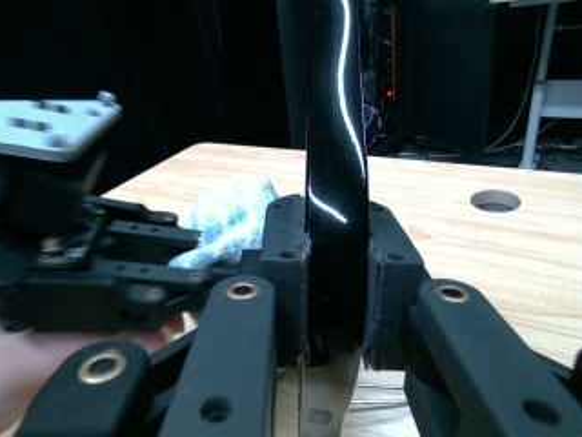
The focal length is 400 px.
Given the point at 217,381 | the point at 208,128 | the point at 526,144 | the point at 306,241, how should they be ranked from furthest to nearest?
1. the point at 526,144
2. the point at 208,128
3. the point at 306,241
4. the point at 217,381

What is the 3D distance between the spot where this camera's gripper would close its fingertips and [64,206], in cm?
10.8

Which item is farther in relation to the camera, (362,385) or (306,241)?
(362,385)

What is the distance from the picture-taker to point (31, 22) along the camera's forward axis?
962mm

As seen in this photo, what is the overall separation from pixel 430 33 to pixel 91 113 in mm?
1712

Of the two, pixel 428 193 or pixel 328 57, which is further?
pixel 428 193

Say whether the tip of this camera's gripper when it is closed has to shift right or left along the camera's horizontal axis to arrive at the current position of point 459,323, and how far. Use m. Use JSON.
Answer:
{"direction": "right", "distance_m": 0.018}

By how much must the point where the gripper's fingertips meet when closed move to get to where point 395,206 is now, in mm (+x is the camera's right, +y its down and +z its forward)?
(110, -20, 337)

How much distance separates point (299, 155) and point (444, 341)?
58.2 cm

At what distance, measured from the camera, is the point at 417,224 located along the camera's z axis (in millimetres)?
413

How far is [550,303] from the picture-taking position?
296 millimetres

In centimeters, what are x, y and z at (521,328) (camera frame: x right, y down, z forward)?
(16.4, 7.9, 28.1)

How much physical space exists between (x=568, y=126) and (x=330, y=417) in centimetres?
211.9

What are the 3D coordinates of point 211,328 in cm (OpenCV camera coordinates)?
(-1.2, 1.7, 6.1)

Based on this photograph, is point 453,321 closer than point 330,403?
Yes

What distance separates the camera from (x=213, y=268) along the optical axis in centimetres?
18.4

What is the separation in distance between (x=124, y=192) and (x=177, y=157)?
130mm

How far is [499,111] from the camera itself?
168.1 cm

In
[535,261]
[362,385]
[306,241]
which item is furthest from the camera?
[535,261]

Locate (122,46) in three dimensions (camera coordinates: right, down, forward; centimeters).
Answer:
(-51.3, -52.5, 120.1)

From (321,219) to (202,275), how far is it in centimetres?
10.5

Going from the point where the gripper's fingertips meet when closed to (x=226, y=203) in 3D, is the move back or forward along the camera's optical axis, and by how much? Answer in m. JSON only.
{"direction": "forward", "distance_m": 0.084}

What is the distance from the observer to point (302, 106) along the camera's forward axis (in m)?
1.567

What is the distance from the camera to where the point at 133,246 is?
0.194 m

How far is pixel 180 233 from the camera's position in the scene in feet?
0.663

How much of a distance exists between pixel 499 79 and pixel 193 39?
1.205 meters

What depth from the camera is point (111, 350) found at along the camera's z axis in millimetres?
58
